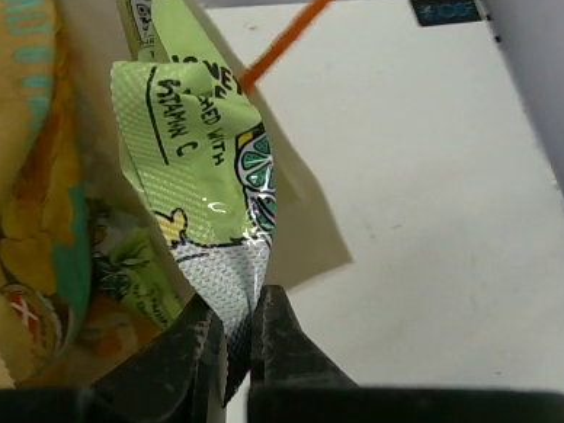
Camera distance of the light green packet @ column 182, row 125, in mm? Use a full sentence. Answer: The estimated depth of the light green packet @ column 182, row 125 from the camera is 121 millimeters.
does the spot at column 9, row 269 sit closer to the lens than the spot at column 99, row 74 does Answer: Yep.
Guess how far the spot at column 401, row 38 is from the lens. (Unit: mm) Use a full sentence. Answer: The spot at column 401, row 38 lies at roughly 609 millimeters from the camera.
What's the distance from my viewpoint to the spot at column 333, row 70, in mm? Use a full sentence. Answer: The spot at column 333, row 70 appears at a camera distance of 552 millimeters.
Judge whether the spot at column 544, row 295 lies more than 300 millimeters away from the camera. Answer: Yep.
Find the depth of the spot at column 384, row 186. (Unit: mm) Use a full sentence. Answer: Looking through the camera, the spot at column 384, row 186 is about 542 millimeters away.
